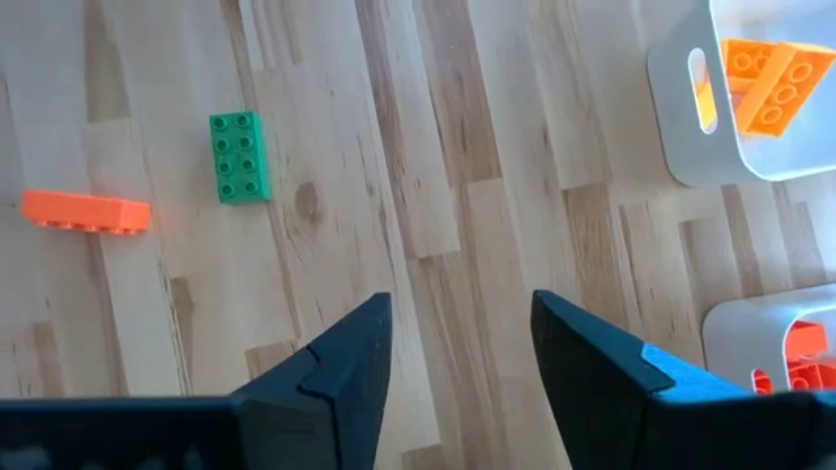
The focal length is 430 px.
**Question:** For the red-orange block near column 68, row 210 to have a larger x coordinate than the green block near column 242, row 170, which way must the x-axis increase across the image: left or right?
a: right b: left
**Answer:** b

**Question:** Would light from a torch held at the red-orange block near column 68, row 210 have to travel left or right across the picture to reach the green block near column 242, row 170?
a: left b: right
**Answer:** b

